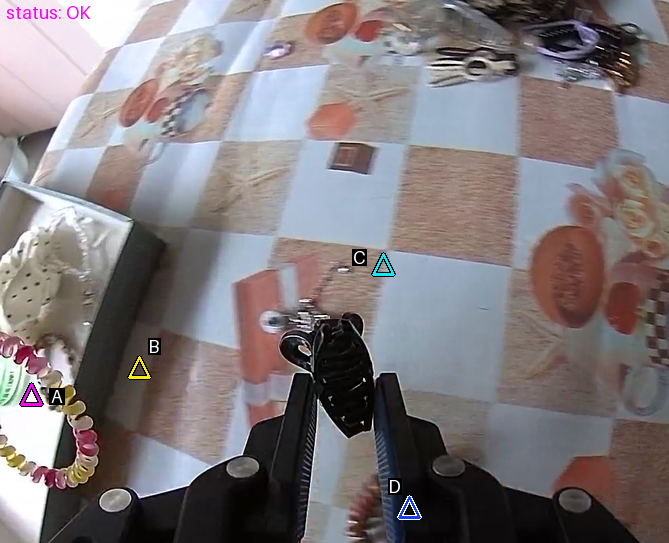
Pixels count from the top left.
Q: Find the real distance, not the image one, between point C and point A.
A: Close to 0.277 metres.
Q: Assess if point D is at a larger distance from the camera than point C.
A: No
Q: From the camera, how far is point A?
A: 0.250 metres.
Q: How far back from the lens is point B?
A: About 0.236 metres from the camera.
